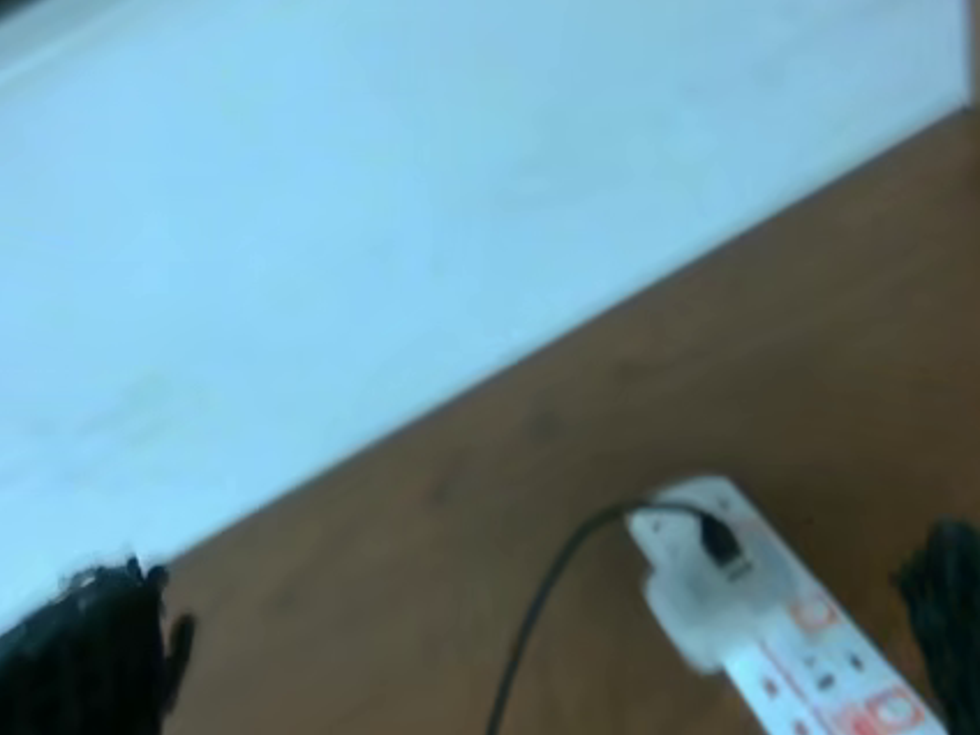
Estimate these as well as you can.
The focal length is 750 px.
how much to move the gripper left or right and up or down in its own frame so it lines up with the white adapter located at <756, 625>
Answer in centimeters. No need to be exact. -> The sideways and vertical offset from the gripper's axis to the white adapter located at <756, 625> is 12 centimeters to the right and 21 centimeters down.
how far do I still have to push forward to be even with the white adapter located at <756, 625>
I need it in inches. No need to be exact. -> The white adapter located at <756, 625> is 8 inches ahead.
